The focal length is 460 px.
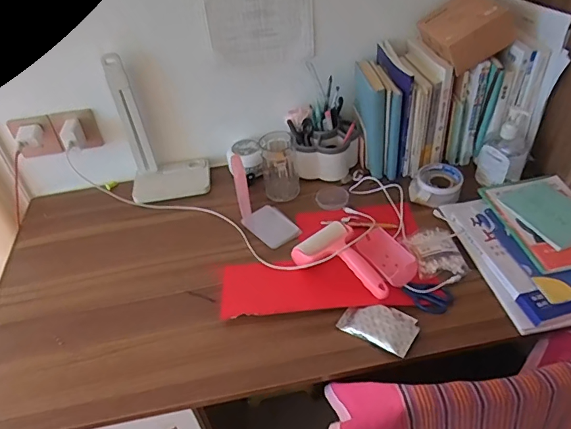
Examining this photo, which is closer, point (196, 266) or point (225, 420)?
point (196, 266)

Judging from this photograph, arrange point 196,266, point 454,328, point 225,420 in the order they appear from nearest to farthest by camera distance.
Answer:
point 454,328 → point 196,266 → point 225,420

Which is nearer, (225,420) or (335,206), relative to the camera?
(335,206)

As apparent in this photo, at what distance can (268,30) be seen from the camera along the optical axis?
3.067ft

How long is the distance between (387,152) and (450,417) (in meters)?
0.547

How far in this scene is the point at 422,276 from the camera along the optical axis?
790 millimetres

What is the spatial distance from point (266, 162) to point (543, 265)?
1.756 ft

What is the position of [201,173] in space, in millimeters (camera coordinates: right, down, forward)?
(-187, -92, 1030)

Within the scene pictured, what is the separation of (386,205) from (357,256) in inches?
7.09

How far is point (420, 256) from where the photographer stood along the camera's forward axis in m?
0.805

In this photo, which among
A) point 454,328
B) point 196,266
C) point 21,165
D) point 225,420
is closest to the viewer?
point 454,328

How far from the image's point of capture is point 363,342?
0.710 m

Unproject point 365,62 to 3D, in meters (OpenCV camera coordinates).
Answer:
(0.169, -0.322, 0.976)

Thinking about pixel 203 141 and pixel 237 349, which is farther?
pixel 203 141

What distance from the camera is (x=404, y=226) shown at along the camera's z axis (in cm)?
88.5

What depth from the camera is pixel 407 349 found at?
68.7 centimetres

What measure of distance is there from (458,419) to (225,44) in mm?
773

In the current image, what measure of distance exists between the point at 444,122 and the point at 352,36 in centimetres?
26.2

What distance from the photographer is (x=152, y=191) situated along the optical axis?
3.366ft

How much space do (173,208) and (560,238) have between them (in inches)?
29.56

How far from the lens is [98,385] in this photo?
2.243ft

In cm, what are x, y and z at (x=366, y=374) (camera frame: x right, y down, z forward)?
(12.1, 23.8, 68.5)

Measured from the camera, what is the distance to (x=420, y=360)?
0.689 metres
